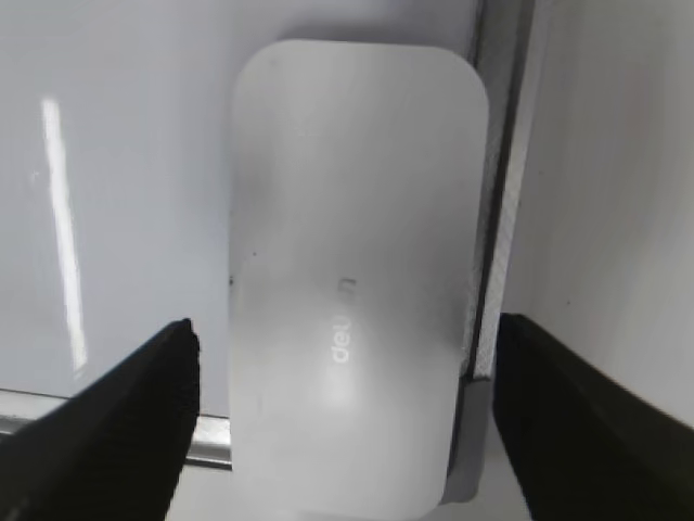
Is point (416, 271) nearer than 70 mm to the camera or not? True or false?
false
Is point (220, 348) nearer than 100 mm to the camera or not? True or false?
false
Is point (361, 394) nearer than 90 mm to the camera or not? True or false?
false
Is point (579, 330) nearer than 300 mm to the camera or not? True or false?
true
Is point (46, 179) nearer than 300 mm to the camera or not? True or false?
true
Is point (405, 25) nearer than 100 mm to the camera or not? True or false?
false
